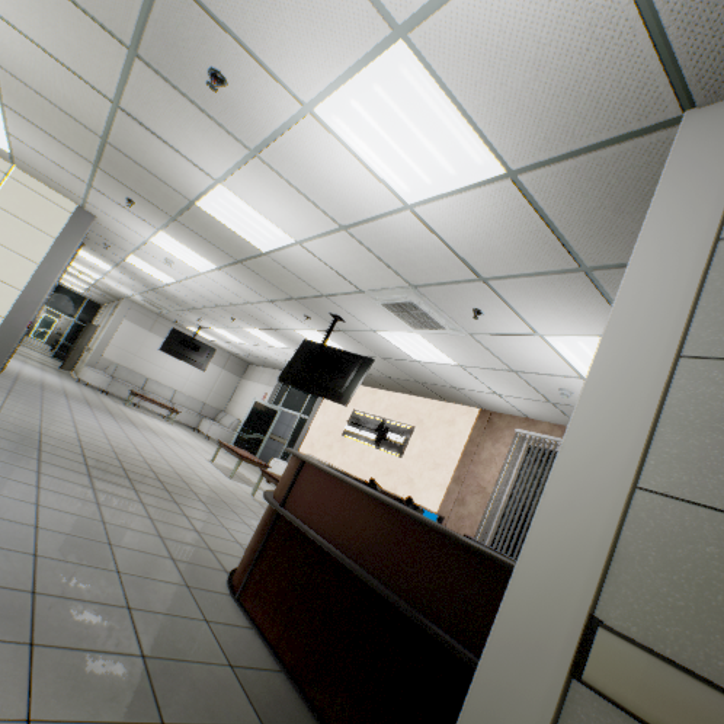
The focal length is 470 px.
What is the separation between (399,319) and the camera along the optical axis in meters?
6.03

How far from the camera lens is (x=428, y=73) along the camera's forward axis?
251 centimetres

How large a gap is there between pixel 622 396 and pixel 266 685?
2435mm

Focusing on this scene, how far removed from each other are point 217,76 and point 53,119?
3.15 m

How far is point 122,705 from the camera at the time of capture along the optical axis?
195 centimetres

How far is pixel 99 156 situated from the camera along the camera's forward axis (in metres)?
5.74

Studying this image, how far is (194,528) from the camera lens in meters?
5.01

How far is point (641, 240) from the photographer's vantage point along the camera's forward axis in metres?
1.88

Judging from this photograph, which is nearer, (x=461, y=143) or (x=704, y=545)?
(x=704, y=545)

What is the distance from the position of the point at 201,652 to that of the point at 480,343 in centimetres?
434

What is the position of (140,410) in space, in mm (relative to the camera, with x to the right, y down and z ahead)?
(-7427, 1700, 16141)

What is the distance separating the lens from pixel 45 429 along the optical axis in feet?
21.9

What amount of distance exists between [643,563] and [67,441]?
23.4ft

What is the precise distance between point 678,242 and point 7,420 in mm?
7342

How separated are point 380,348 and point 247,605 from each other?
5.17 metres

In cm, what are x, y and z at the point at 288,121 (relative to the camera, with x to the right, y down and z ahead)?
(-51, -170, 345)

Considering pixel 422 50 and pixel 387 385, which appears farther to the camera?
pixel 387 385

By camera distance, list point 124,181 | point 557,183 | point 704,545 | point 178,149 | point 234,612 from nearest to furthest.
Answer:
point 704,545 → point 557,183 → point 234,612 → point 178,149 → point 124,181

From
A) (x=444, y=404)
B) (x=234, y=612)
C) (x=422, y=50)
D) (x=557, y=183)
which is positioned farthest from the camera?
(x=444, y=404)

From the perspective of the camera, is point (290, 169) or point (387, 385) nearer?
point (290, 169)

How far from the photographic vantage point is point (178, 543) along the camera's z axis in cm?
432

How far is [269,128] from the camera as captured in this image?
362 centimetres

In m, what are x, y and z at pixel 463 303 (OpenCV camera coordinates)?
(1.07, -0.60, 4.85)
